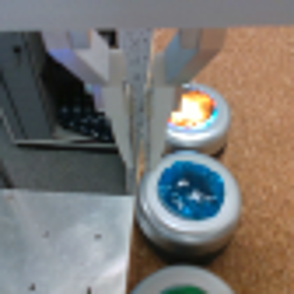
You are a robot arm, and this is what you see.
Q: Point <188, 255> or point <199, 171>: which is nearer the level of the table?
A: point <188, 255>
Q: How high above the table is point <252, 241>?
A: 0.0 centimeters
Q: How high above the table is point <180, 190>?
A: 4.5 centimeters
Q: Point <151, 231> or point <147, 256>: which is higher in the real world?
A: point <151, 231>
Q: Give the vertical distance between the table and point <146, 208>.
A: 3.8 centimeters
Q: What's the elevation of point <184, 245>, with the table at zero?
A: 2.9 centimeters
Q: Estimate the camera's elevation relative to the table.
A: 23.7 centimeters
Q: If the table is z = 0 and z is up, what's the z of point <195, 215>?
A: 4.0 centimeters
